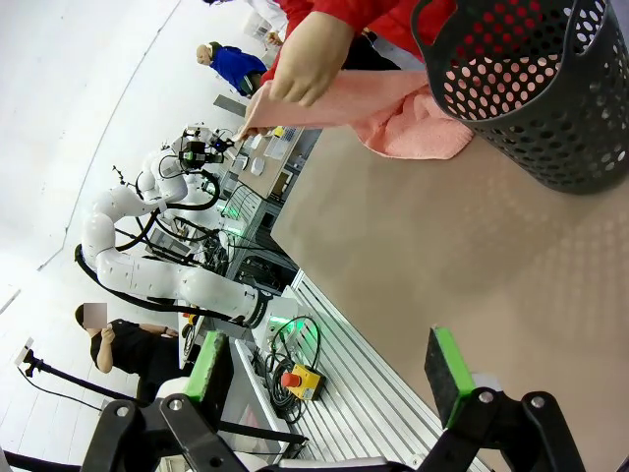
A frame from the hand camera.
Locate the towel and estimate the distance from the camera (m).
(394, 118), 0.82m

